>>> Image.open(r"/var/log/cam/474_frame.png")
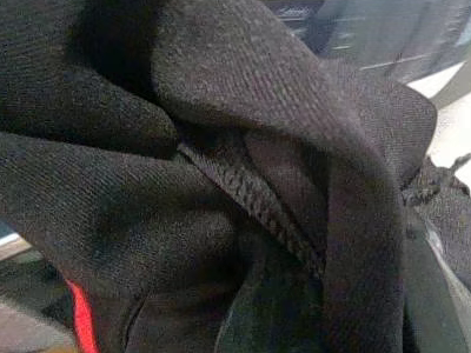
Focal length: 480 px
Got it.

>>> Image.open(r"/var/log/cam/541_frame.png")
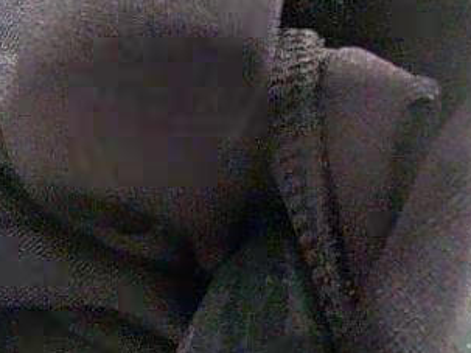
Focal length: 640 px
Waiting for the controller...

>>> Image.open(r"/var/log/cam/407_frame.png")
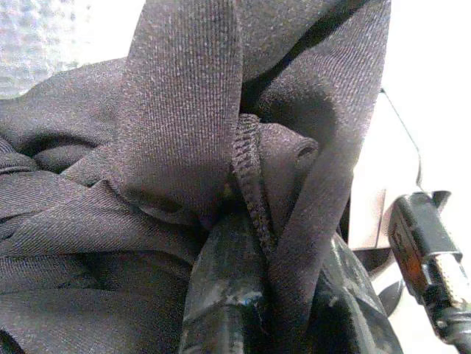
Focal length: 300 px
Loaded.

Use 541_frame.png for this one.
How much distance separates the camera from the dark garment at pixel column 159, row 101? 6.8 centimeters
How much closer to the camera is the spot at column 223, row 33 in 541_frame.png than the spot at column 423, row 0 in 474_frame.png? 19.5 centimeters
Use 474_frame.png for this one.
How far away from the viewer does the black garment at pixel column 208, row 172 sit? 7.4 centimeters
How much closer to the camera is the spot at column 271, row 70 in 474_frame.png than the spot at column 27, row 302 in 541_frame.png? 2.6 centimeters
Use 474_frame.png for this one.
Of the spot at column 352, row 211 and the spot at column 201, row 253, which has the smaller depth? the spot at column 352, row 211
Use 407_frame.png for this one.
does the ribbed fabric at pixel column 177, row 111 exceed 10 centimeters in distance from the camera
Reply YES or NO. NO
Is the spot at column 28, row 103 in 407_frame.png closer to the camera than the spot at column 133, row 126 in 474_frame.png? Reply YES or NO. NO
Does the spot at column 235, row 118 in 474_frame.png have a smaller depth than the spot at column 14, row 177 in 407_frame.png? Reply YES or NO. YES
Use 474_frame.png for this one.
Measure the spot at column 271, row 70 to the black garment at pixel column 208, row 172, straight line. 2.0 centimeters
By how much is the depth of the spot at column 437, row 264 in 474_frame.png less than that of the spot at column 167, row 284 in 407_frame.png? 2.6 centimeters
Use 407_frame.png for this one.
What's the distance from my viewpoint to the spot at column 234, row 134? 6.1 centimeters
